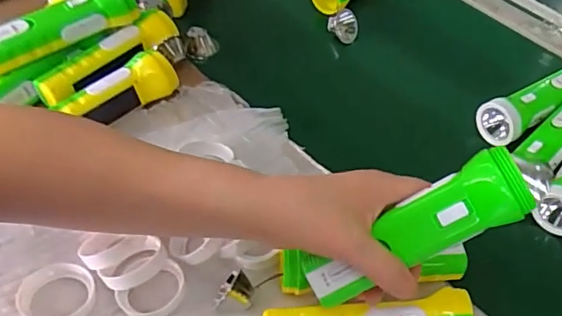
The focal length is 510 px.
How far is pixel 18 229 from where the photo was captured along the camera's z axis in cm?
47.4

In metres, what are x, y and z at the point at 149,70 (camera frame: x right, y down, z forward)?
(-0.124, -0.087, 0.551)

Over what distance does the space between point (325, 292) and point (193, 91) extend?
0.318 m

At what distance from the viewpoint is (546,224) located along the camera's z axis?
0.460 metres

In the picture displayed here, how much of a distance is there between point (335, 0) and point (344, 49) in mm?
67

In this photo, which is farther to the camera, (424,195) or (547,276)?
(547,276)

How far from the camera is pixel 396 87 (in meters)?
0.680

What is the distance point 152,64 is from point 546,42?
492 millimetres

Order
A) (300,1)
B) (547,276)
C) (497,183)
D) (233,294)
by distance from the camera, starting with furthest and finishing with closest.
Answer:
(300,1) > (547,276) > (233,294) > (497,183)

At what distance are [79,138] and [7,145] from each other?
0.118 ft

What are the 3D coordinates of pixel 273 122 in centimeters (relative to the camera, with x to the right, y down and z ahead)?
(-0.5, -3.8, 56.4)

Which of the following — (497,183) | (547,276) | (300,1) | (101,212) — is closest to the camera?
(497,183)

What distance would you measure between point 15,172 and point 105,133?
52mm

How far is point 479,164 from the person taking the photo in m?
0.317

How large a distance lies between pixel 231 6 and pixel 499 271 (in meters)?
0.481

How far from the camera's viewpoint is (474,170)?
0.318 metres

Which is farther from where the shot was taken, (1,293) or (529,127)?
(529,127)

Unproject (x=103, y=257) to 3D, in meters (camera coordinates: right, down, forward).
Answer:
(-0.135, 0.080, 0.440)

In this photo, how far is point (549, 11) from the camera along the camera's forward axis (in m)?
0.699

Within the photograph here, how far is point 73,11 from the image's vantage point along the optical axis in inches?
20.97

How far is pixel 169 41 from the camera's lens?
588 mm

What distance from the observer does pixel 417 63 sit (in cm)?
63.8
